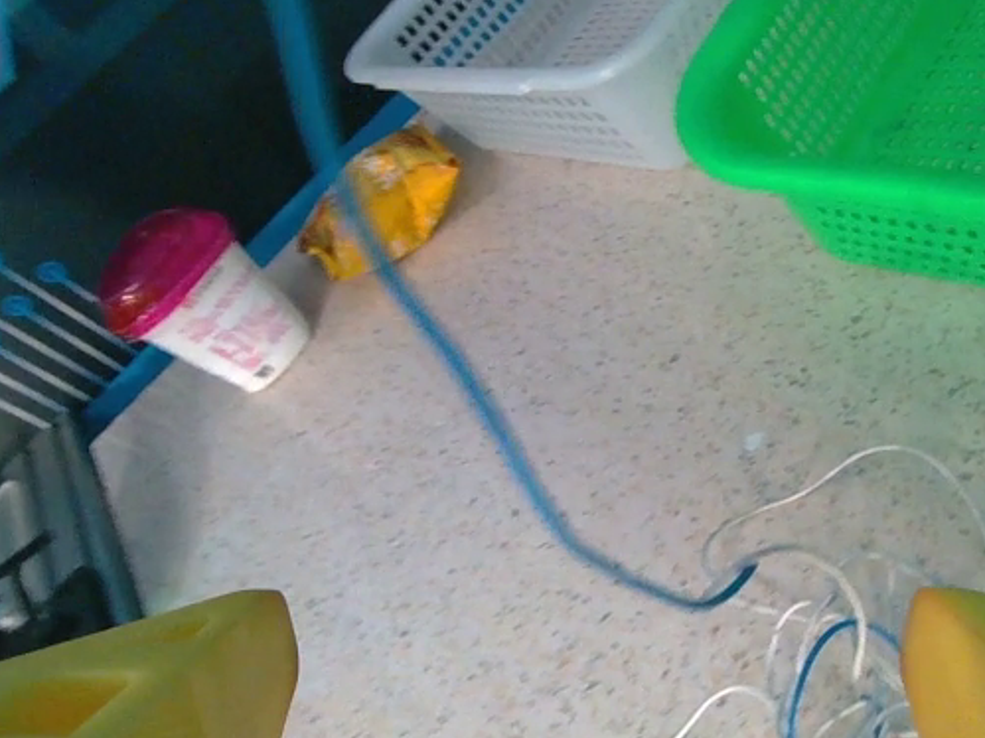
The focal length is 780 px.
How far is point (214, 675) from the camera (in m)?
0.077
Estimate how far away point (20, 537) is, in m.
0.567
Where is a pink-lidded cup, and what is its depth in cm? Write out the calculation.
Location: (184, 291)
Opposite edges: (183, 358), (234, 239)
Apparent size = sqrt((234 - 183)**2 + (358 - 239)**2) = 129 px
Physical size ~ 8.1 cm
Distance = focal length * physical size / apparent size = 780 * 8.1 / 129 = 49.0 cm
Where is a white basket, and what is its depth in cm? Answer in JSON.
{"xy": [549, 30], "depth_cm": 59.2}
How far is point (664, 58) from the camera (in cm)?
35.7
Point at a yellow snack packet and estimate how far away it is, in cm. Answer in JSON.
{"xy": [405, 176], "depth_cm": 50.9}
